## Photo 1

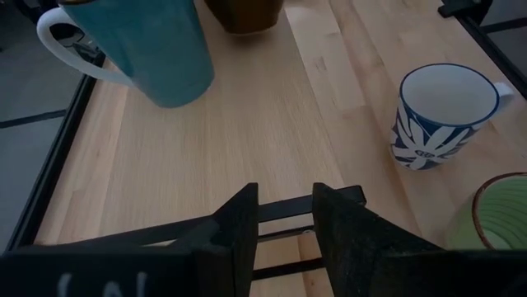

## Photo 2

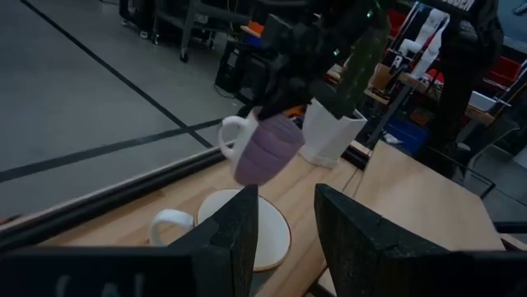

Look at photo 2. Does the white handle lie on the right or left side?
left
